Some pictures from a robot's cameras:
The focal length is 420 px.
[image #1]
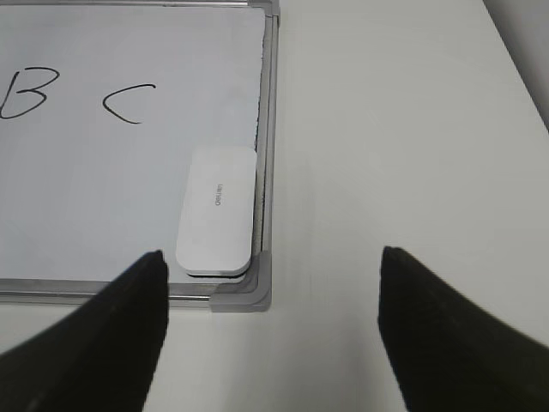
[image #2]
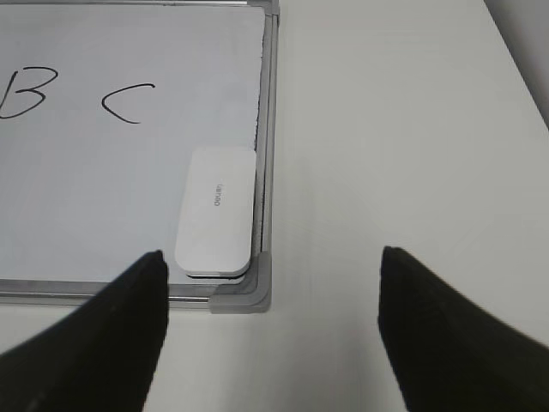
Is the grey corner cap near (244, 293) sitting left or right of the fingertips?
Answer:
left
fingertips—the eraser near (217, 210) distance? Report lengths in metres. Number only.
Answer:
0.238
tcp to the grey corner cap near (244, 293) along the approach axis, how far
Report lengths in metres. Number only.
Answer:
0.167
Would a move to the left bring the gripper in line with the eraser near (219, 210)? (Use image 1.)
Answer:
Yes.
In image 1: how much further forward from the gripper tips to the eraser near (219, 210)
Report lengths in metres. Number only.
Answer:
0.221
